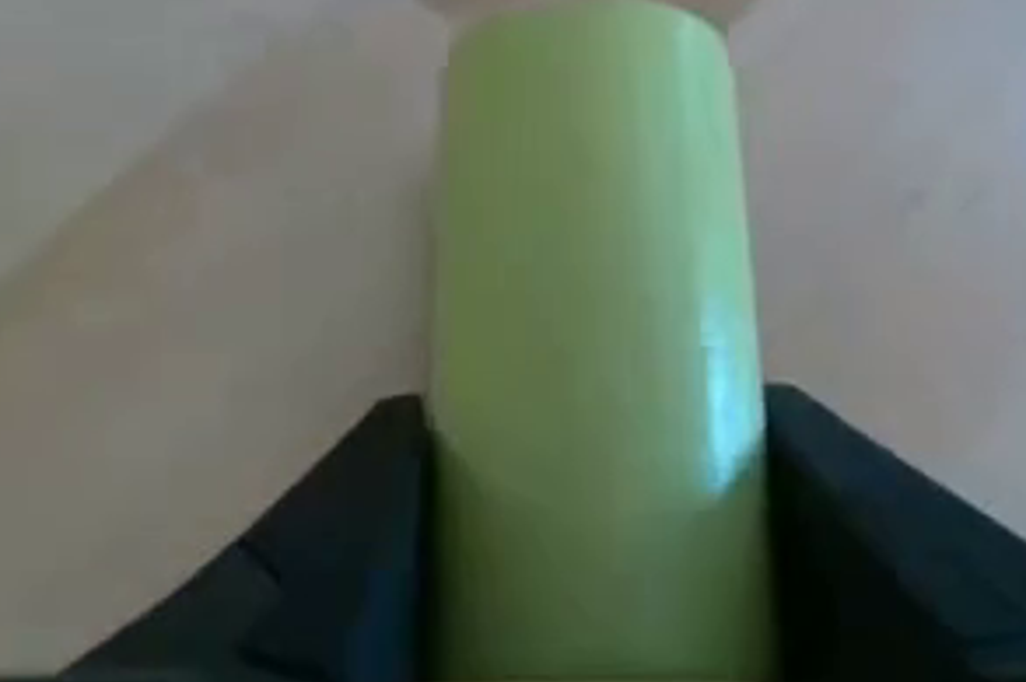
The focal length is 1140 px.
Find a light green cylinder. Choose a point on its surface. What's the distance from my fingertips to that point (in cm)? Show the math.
Where the fingertips would meet: at (582, 445), depth ≈ 10.9 cm
Light green cylinder: at (600, 417), depth ≈ 9.0 cm
Ahead = object depth − fingertip depth = 9.0 − 10.9 = -1.9 cm
Right of the fingertips ≈ 0.0 cm
Down from the fingertips ≈ -0.5 cm
Total distance = √(ahead² + right² + down²) = √((-1.9)² + 0.0² + (-0.5)²) = 2.0 cm
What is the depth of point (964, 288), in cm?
12.8
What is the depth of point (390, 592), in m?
0.08
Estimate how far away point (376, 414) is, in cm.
10.2
